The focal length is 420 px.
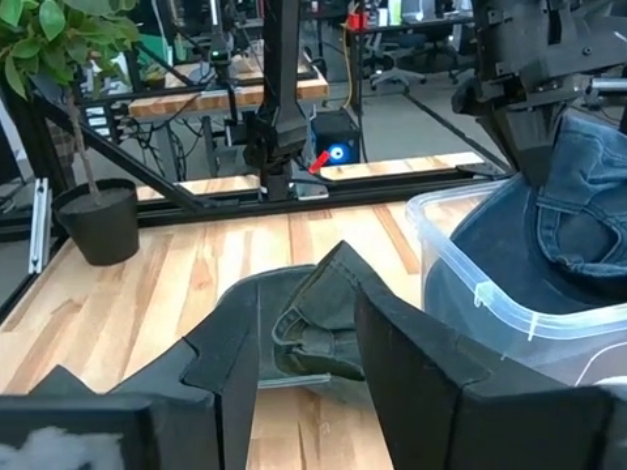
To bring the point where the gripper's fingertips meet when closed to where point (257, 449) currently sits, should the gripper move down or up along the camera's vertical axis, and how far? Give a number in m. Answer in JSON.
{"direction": "down", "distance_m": 0.161}

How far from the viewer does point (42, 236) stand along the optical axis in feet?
1.994

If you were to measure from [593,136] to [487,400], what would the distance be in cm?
37.6

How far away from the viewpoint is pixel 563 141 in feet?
1.170

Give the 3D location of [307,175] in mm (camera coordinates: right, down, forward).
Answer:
(-12, -104, 747)

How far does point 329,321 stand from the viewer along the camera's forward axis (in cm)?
45.1

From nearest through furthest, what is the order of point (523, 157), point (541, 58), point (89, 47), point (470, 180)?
point (541, 58), point (523, 157), point (89, 47), point (470, 180)

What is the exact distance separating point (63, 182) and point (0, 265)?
1.920 meters

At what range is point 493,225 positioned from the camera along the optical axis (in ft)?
1.237

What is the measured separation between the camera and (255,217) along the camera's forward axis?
70.6 cm

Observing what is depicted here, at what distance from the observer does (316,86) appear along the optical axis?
155.9 centimetres

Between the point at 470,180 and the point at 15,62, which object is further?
the point at 470,180

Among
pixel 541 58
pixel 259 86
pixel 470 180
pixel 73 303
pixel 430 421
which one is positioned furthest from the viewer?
pixel 259 86

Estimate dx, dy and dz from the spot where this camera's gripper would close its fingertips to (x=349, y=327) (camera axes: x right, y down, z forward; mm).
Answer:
(36, 79, 343)

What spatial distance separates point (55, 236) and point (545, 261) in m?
0.677

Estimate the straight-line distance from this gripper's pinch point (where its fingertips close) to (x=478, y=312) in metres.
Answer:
0.233

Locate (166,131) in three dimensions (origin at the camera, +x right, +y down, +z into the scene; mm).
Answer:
(-624, -440, 1748)

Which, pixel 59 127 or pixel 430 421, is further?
pixel 59 127

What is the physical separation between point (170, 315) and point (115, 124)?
144.4cm

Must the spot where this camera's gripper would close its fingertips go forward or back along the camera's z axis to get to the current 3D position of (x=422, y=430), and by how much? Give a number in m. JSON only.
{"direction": "back", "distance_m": 0.035}

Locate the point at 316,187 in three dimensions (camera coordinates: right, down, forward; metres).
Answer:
(0.004, -0.081, 0.726)

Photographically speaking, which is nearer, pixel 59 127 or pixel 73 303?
pixel 73 303

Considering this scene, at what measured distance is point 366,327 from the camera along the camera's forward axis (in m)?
0.101

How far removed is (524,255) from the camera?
0.374m

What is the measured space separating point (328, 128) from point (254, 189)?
5.268ft

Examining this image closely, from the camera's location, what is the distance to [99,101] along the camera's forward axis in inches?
64.11
